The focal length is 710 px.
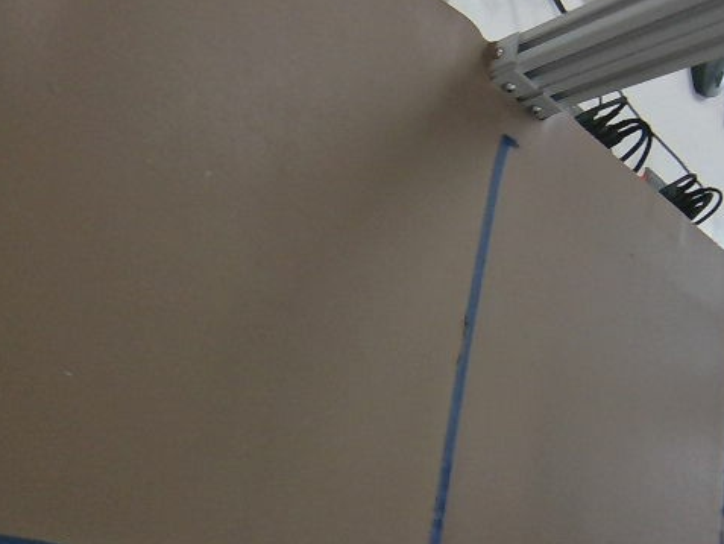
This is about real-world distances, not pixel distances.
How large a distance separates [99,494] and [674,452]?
534 mm

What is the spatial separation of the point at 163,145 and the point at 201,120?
0.090 ft

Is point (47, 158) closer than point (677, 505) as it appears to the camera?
Yes

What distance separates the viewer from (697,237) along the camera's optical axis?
72.8 cm

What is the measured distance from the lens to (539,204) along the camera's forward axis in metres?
0.563

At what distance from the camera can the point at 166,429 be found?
0.344 meters

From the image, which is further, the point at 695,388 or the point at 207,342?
the point at 695,388

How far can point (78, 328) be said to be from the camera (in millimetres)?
322

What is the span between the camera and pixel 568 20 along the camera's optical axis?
0.490 metres

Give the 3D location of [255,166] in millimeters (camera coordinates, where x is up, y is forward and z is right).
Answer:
(59, 396, -60)

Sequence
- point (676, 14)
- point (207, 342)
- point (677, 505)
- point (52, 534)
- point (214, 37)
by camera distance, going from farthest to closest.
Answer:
1. point (677, 505)
2. point (676, 14)
3. point (214, 37)
4. point (207, 342)
5. point (52, 534)

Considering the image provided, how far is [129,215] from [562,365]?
360mm

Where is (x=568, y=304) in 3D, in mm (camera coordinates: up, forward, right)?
(-26, 574, 165)

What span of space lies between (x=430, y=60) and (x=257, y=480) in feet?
1.005

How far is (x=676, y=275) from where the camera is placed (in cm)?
69.3

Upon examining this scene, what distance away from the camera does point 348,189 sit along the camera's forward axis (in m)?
0.438

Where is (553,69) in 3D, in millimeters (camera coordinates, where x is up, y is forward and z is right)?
(141, 509, 133)

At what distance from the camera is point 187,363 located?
355mm

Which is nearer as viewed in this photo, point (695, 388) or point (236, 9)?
point (236, 9)

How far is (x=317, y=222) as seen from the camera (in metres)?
0.420

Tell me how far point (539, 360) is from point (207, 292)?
28.3 cm

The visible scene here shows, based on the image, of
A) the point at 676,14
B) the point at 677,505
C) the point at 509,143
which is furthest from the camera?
the point at 677,505

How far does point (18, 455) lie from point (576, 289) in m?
0.435
